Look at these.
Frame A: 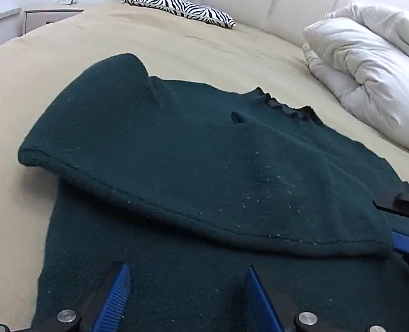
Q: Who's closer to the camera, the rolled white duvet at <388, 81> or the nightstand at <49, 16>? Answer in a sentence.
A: When the rolled white duvet at <388, 81> and the nightstand at <49, 16> are compared by distance to the camera, the closer is the rolled white duvet.
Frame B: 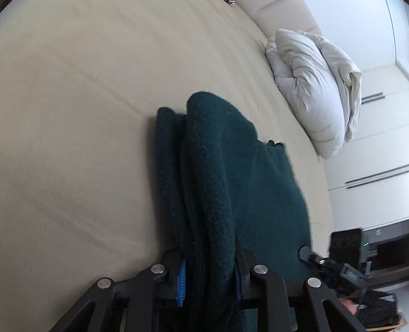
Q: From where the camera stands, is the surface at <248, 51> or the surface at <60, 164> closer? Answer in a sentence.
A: Between the surface at <248, 51> and the surface at <60, 164>, the one closer to the camera is the surface at <60, 164>.
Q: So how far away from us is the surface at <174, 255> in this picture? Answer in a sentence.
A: In this image, the depth of the surface at <174, 255> is roughly 3.3 in.
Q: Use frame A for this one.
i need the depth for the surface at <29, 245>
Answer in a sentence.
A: In camera coordinates, the surface at <29, 245> has a depth of 4.1 in.
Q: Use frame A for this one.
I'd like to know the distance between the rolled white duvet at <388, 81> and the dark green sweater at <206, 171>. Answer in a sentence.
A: The real-world distance between the rolled white duvet at <388, 81> and the dark green sweater at <206, 171> is approximately 24.7 in.
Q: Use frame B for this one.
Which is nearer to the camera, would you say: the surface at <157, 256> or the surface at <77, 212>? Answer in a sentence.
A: Comparing how far the surface at <157, 256> and the surface at <77, 212> are from the camera, the nearer is the surface at <77, 212>.
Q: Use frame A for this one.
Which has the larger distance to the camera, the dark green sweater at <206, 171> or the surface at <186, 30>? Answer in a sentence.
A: Between the dark green sweater at <206, 171> and the surface at <186, 30>, the more distant from the lens is the surface at <186, 30>.
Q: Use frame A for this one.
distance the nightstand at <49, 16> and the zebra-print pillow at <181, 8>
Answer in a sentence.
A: From the nightstand at <49, 16> to the zebra-print pillow at <181, 8> it is 34.0 in.
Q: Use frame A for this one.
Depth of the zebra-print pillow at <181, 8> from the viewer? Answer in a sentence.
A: In camera coordinates, the zebra-print pillow at <181, 8> has a depth of 47.7 in.
